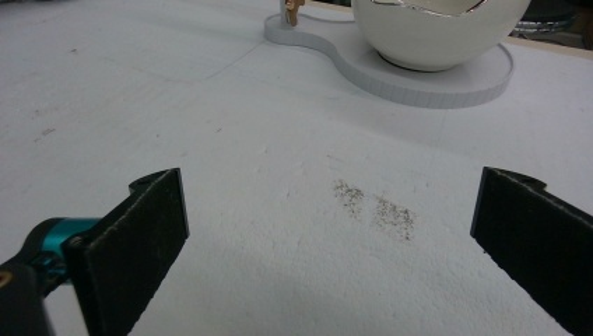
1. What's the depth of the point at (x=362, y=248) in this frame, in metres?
The point at (x=362, y=248) sits about 0.160 metres away.
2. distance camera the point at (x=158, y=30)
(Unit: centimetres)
Estimated at 35.8 centimetres.
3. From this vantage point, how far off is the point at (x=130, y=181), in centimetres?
Maybe 19.1 centimetres.
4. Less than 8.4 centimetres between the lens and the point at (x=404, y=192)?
Nope
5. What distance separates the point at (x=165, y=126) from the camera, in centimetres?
Its depth is about 23.0 centimetres.
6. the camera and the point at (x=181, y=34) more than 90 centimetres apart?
Nope
